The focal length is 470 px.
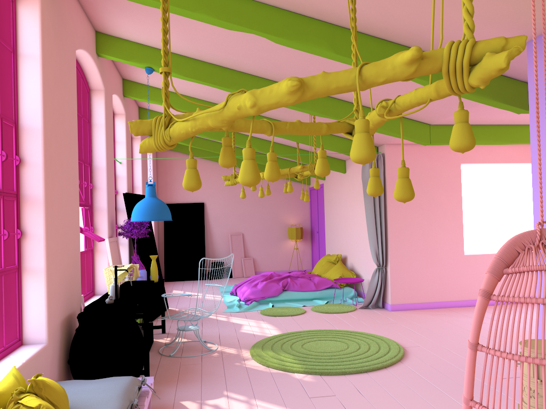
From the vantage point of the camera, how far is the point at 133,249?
28.4 ft

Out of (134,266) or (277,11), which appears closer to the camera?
(277,11)

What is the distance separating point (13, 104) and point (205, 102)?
15.0 ft

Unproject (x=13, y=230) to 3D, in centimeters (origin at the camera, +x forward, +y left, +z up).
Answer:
(378, 208, -17)

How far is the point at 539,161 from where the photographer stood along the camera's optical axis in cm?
202

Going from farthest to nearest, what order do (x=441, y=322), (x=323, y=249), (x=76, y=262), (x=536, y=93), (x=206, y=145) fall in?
(x=323, y=249)
(x=206, y=145)
(x=441, y=322)
(x=76, y=262)
(x=536, y=93)

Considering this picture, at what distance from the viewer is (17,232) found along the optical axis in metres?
3.83

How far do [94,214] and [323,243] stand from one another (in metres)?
7.51

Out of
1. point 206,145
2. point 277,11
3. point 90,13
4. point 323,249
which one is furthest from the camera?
point 323,249

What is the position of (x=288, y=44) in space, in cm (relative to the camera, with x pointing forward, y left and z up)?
(437, -15, 153)

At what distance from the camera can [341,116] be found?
6.45 m

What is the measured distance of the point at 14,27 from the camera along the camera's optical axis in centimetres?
388

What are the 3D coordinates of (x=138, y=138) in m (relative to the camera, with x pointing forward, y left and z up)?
(10.28, 2.93, 1.55)

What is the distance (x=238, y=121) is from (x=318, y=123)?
56cm

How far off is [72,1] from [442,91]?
4.43m

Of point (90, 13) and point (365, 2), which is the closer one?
point (365, 2)

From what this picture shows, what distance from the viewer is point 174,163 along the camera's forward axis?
13.7m

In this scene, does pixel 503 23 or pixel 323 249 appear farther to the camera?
pixel 323 249

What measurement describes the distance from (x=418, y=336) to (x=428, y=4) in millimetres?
4427

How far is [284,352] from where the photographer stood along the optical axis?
227 inches

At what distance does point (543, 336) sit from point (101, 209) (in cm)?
582

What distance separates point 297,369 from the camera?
5.12m

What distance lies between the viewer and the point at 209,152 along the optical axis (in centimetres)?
1372
